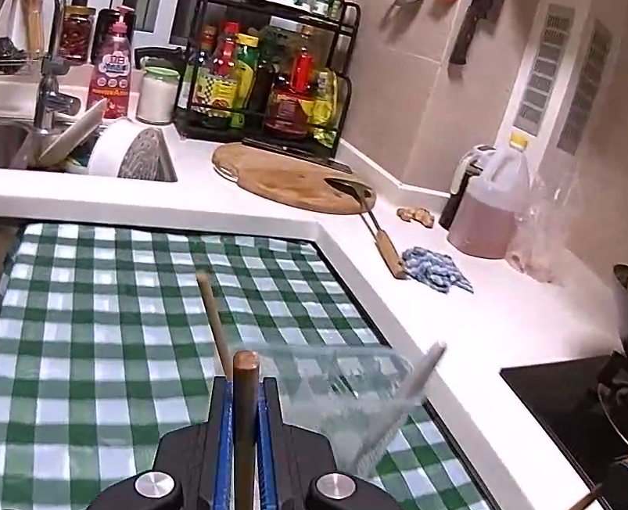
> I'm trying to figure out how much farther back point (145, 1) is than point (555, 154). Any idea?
186 millimetres
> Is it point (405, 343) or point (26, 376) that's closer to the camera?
point (26, 376)
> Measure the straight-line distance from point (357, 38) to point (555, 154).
577 millimetres
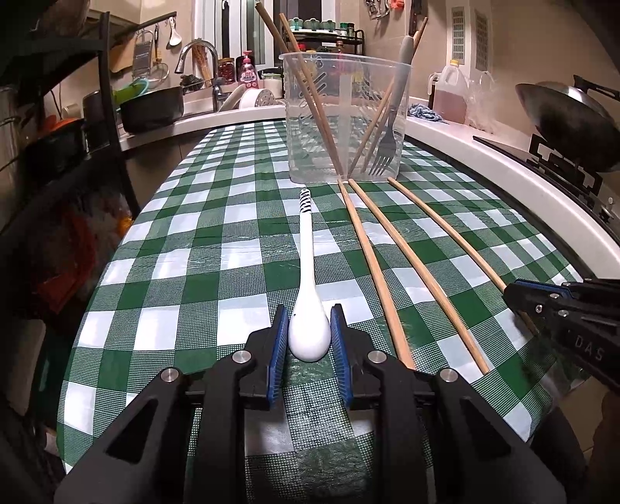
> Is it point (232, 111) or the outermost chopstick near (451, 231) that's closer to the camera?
the outermost chopstick near (451, 231)
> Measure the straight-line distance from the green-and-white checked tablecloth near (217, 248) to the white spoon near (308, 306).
95 millimetres
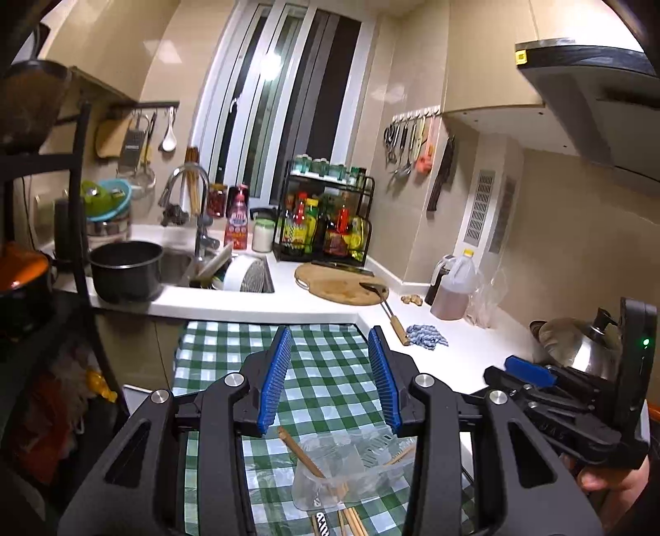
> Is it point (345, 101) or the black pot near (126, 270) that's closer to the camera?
the black pot near (126, 270)
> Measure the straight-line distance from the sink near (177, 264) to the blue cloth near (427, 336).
890 millimetres
